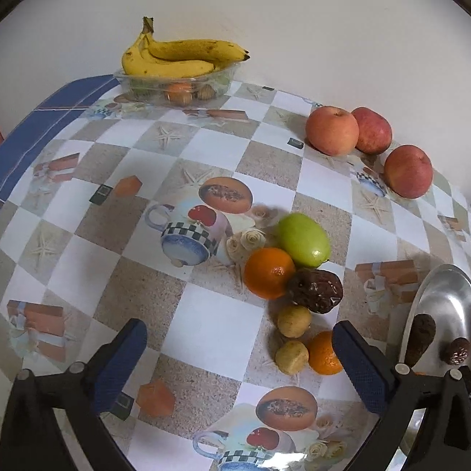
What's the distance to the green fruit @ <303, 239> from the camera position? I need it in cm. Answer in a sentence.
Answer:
Seen from the camera, the green fruit @ <303, 239> lies at a depth of 16.4 cm.
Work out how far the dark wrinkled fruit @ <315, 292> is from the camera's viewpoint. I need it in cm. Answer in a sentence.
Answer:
The distance between the lens and the dark wrinkled fruit @ <315, 292> is 14.1 cm.
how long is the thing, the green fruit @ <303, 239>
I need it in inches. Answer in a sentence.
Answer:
In the real world, the longest dimension of the green fruit @ <303, 239> is about 2.0 in.
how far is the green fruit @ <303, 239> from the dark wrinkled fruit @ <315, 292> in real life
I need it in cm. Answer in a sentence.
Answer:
The real-world distance between the dark wrinkled fruit @ <315, 292> and the green fruit @ <303, 239> is approximately 4.3 cm.
